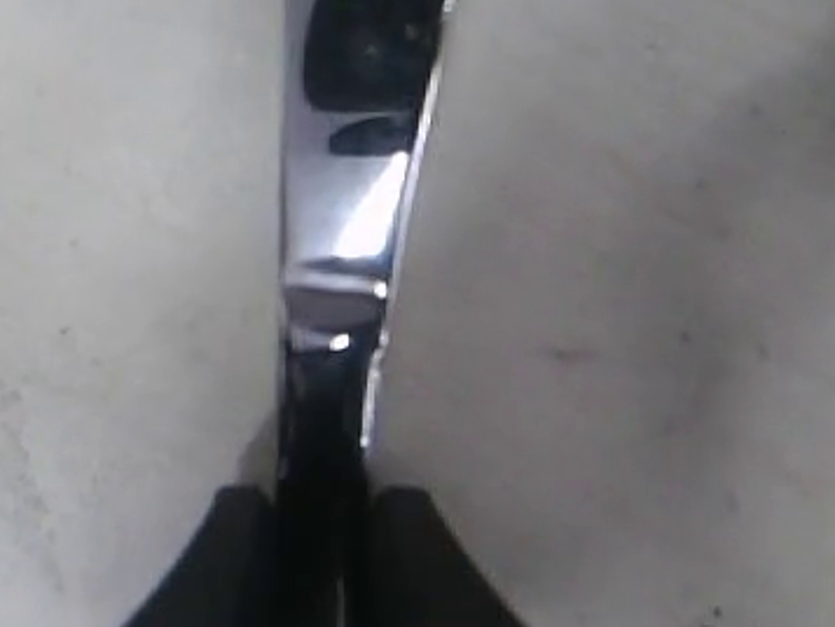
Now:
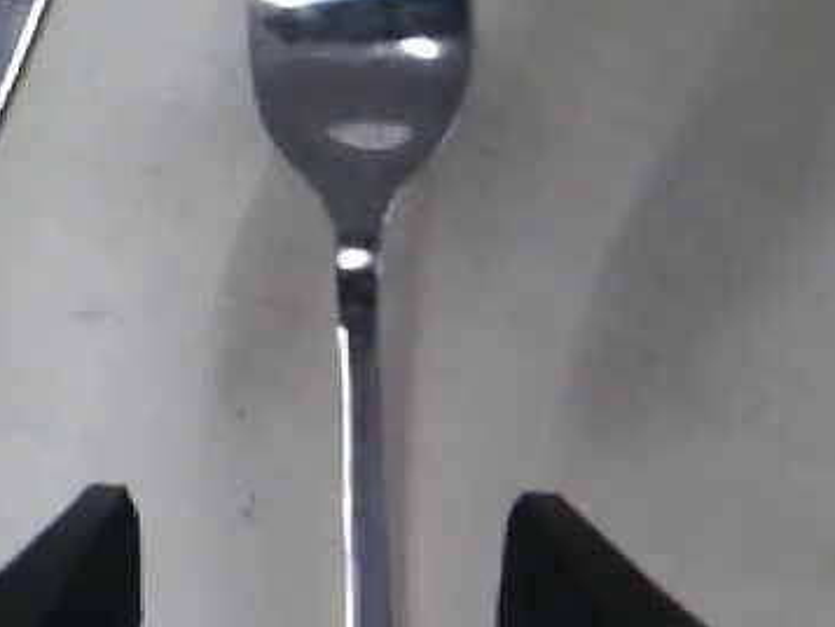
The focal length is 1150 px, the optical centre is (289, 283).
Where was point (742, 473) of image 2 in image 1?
out of view
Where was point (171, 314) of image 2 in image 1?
[679, 369]
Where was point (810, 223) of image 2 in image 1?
out of view
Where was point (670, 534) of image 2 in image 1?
out of view
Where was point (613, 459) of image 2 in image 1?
out of view
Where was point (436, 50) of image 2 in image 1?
out of view
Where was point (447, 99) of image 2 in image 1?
out of view
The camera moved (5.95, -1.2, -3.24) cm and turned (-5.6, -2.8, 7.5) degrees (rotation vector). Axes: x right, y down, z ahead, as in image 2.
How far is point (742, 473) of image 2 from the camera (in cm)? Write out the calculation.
Same point in image 1: out of view, so can't triangulate
Depth ≈ 14.3 cm
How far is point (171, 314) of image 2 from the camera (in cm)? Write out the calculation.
Same point in image 1: (679, 369)
Lens distortion: small
Without the rotation = (679, 369) rotated by (5.6, 2.8, -7.5) degrees = (743, 201)
Disparity in x = 743 − 171 = 572 px
Pixels from centre = 743 − 289 = 454 px
Depth = (focal length × move right − pixels from centre × move ahead) / disparity = (1150 × 5.95 − 454 × (-3.24)) / 572 = (6842.5 − (-1470.96)) / 572 = 8313.46 / 572 = 14.5 cm
